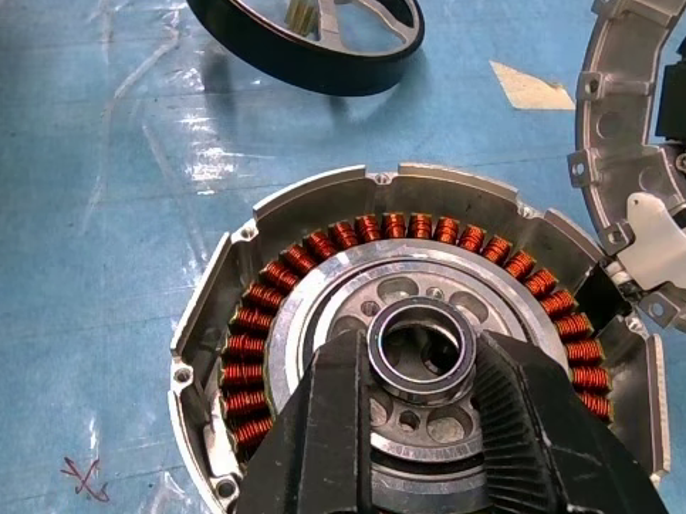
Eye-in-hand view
> Is the spot at (252, 443) nearer the camera than the spot at (111, 253) is? Answer yes or no.
yes
> How much distance separates the camera from the spot at (176, 247) (metres)? A rough figure will do. Tell me briefly.
About 0.17 m from the camera.
> What's the distance to the spot at (135, 446) from the camera position (metres)? A rough figure will do. Answer in a sentence.
The depth is 0.13 m.
> Depth-wise, the spot at (111, 267) or the spot at (621, 418): which comes first? Answer in a sentence.
The spot at (621, 418) is in front.
> How far is the spot at (539, 279) from where the picture was taken (metres)? A rough figure will do. Tell me briefly.
0.12 m or so.
> how far is the spot at (621, 418) from the spot at (176, 247) in real life
Use metres. A rough figure will do. Tell me briefly.
Looks like 0.13 m.
> How much is the distance from the spot at (252, 443) to the spot at (135, 446) (metres)? A rough figure will do. Answer in a sentence.
That's roughly 0.05 m.
